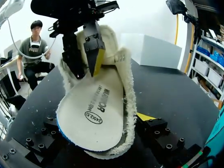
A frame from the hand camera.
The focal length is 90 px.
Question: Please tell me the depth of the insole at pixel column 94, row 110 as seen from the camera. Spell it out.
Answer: nine centimetres

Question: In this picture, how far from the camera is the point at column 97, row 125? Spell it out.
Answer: seven centimetres

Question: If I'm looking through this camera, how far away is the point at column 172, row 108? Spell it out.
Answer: sixteen centimetres

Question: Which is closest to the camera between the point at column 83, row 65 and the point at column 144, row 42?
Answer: the point at column 83, row 65

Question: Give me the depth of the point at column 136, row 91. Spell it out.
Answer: twenty-one centimetres

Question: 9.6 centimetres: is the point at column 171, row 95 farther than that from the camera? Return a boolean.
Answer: true

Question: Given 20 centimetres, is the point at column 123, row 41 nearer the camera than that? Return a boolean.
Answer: false

